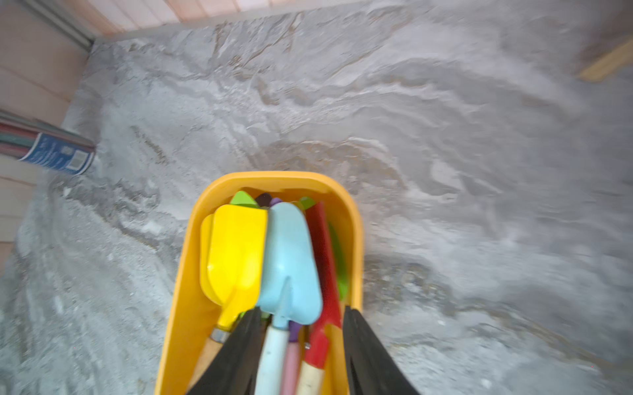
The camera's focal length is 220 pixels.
Range to the yellow shovel at pixel (236, 252)?
Options: 10.6 centimeters | 73.3 centimeters | 20.2 centimeters | 38.5 centimeters
Answer:
20.2 centimeters
Which object lies further away from the lens, the light blue shovel at pixel (291, 260) or pixel (138, 19)?
Options: the light blue shovel at pixel (291, 260) | pixel (138, 19)
Answer:
pixel (138, 19)
Which sits further from the lens, pixel (152, 50) or pixel (421, 197)?
Options: pixel (152, 50) | pixel (421, 197)
Answer:
pixel (152, 50)
From the camera's viewpoint, is pixel (212, 274) closer in than pixel (237, 118)?
Options: No | Yes
Answer:
Yes
